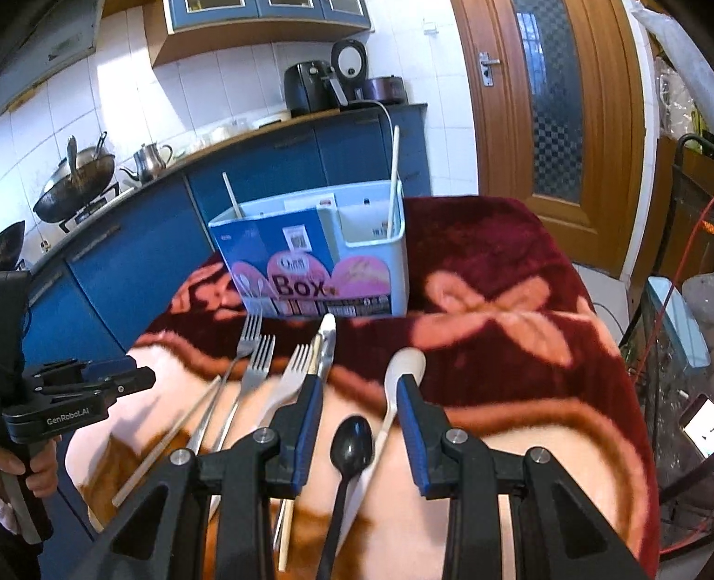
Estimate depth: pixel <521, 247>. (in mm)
Pixel <521, 247> sits about 315 mm away.
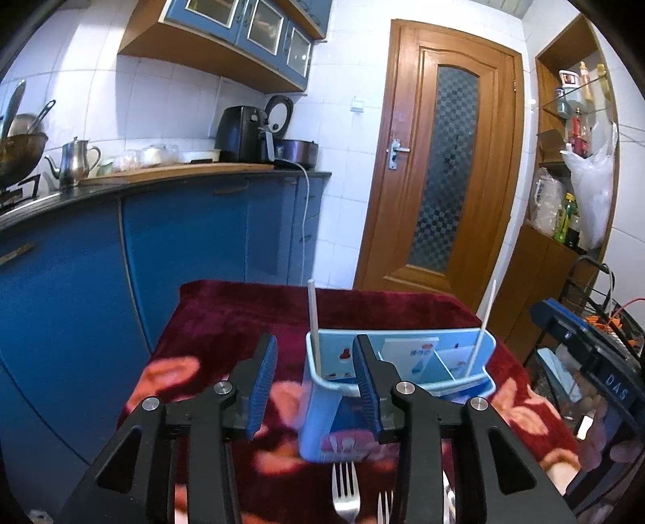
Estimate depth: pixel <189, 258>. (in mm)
Pixel <189, 258> sits about 616 mm away.
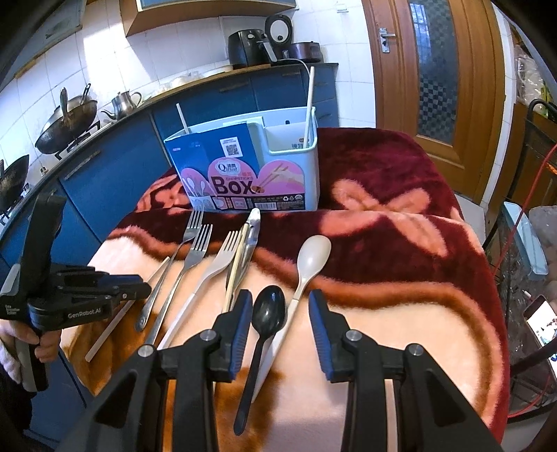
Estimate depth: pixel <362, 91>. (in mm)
Pixel <362, 91> sits about 1104 mm away.
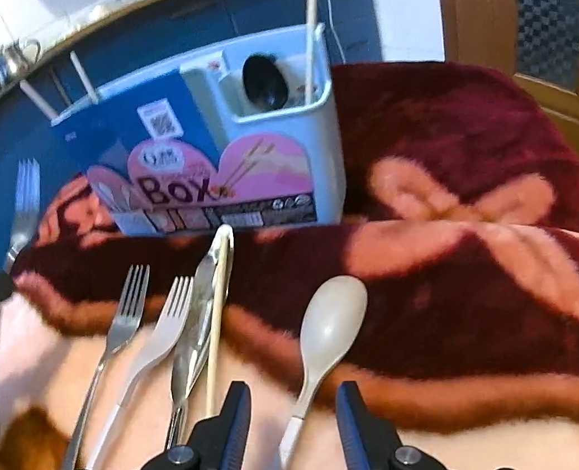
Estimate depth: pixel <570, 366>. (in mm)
Pixel <570, 366> sits about 109 mm away.
